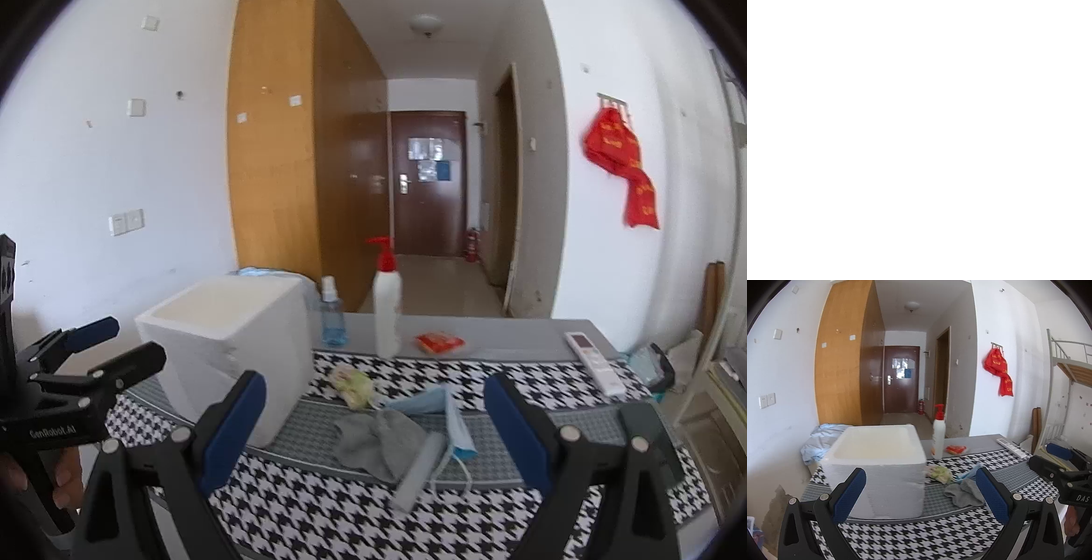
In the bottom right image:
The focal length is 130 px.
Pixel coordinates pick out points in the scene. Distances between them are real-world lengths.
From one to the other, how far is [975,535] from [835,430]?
1.441 m

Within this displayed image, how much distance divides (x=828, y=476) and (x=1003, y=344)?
1.986m

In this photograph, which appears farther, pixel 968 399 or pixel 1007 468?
pixel 968 399

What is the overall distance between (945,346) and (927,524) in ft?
9.819

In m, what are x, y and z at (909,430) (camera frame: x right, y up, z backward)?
(-0.025, 0.000, -0.315)

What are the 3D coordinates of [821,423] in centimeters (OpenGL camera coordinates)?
(-119.8, 7.6, -128.2)

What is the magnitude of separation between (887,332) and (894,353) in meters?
0.771

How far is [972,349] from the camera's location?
1286 mm

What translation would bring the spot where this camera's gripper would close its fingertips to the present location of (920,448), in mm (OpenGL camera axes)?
(1, 2, -105)

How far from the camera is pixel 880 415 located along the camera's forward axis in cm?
313.1

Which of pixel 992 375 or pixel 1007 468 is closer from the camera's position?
pixel 1007 468

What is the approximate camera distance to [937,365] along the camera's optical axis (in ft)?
8.521

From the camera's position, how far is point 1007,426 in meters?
1.649

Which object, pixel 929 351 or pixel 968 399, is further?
pixel 929 351

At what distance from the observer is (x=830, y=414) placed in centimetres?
126.9

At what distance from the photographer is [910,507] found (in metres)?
0.231

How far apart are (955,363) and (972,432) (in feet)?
3.478

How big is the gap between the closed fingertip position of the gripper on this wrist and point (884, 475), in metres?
0.088

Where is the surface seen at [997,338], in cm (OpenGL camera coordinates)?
(96.8, 115.2, -115.2)

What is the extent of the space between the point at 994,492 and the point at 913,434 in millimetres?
233

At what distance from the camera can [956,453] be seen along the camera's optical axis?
1.646ft

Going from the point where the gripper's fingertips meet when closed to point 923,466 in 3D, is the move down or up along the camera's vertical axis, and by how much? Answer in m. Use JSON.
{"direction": "down", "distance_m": 0.020}

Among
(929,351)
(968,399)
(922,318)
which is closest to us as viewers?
(968,399)

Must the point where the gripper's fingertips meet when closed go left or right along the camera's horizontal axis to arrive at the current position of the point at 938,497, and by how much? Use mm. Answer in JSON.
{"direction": "right", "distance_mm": 49}

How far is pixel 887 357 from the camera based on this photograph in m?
3.299

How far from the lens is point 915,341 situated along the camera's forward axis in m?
3.257

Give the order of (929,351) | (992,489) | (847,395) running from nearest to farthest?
(992,489), (847,395), (929,351)
